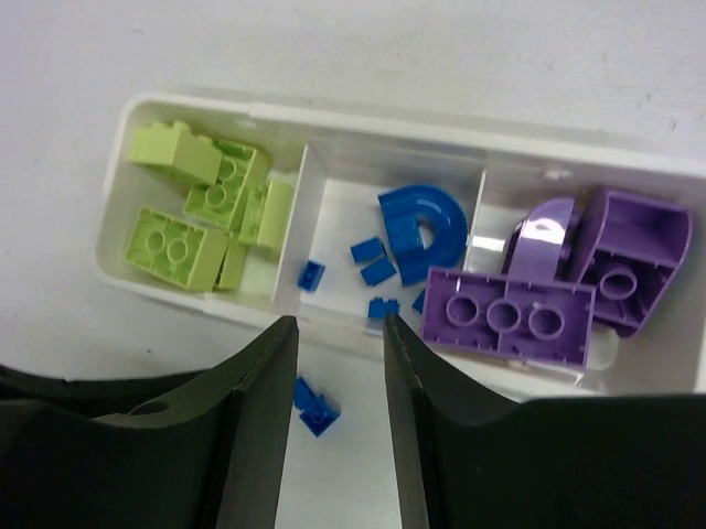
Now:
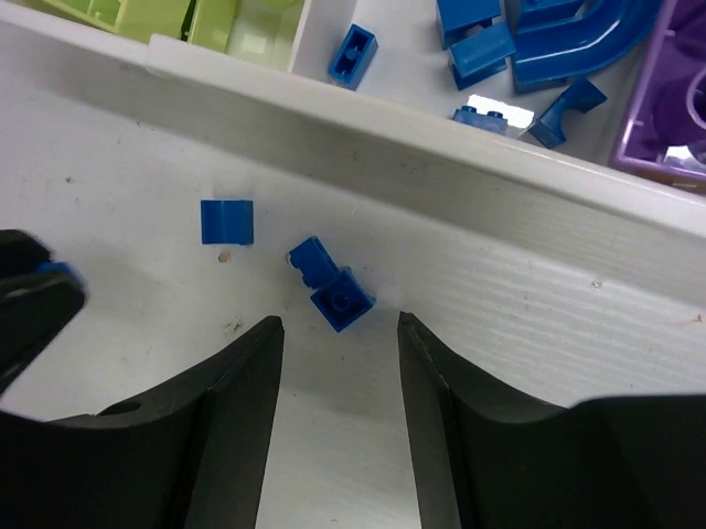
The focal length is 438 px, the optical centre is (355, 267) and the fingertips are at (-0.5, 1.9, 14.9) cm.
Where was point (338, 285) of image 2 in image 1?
[315, 406]
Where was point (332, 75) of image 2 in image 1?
[300, 286]
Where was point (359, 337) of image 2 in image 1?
[332, 442]
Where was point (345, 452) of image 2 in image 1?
[331, 526]
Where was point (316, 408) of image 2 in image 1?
[309, 493]
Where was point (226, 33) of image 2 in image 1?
[241, 267]
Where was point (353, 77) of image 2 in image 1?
[311, 287]
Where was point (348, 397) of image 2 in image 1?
[329, 484]
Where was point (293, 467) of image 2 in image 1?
out of view
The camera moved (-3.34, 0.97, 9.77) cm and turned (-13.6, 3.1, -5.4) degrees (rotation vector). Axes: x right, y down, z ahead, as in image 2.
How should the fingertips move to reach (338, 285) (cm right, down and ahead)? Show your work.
In image 1: (315, 406)
Lens distortion: small
With the camera's turn undone = (315, 406) rotated by (13.6, -3.1, 5.4) degrees = (285, 293)
Disparity in x = 285 − 338 = -53 px
Pixels from centre = 285 − 355 = -70 px
Depth = (focal length × move right − pixels from centre × move ahead) / disparity = (438 × (-3.34) − (-70) × 9.77) / (-53) = (-1462.92 − (-683.9)) / (-53) = -779.02 / (-53) = 14.7 cm
Right of the camera = (x − centre x) × depth / focal length = (338 − 355) × 14.7 / 438 = -0.6 cm
Down from the camera = (y − centre y) × depth / focal length = (285 − 267) × 14.7 / 438 = 0.6 cm
From the fingertips = (right, down, depth) − fingertips = (-0.6, 0.6, 14.7) − (-0.5, 1.9, 14.9) = (-0.1, -1.3, -0.2) cm
Between the fingers? maybe
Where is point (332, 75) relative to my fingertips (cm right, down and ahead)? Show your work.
In image 1: (300, 286)
Lens distortion: small
With the camera's turn undone = (300, 286) rotated by (13.6, -3.1, 5.4) degrees = (278, 174)
Disparity in y = 174 − 75 = 99 px
Pixels from centre = 174 − 267 = -93 px
Depth = (focal length × move down − pixels from centre × move ahead) / disparity = (438 × 0.97 − (-93) × 9.77) / 99 = (424.86 − (-908.61)) / 99 = 1333.47 / 99 = 13.5 cm
Right of the camera = (x − centre x) × depth / focal length = (332 − 355) × 13.5 / 438 = -0.7 cm
Down from the camera = (y − centre y) × depth / focal length = (75 − 267) × 13.5 / 438 = -5.9 cm
From the fingertips = (right, down, depth) − fingertips = (-0.7, -5.9, 13.5) − (-0.5, 1.9, 14.9) = (-0.2, -7.8, -1.4) cm
Between the fingers? no
